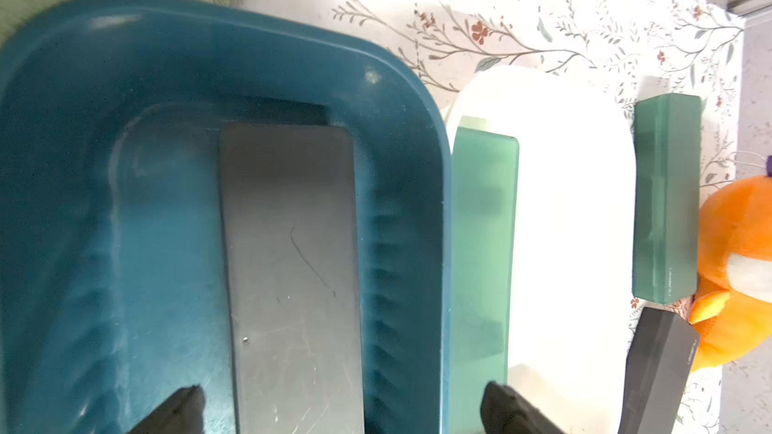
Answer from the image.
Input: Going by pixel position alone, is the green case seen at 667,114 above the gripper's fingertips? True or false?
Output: true
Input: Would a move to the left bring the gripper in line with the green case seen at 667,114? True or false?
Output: false
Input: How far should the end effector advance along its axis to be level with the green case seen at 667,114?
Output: 9.8 inches
